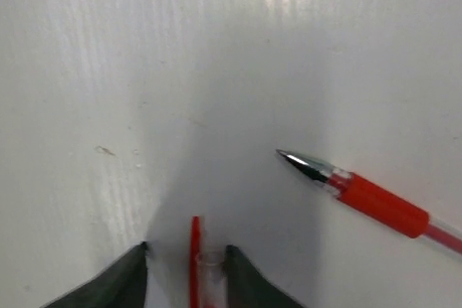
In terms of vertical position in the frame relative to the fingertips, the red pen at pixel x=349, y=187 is further up.
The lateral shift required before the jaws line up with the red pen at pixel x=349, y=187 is 5 centimeters right.
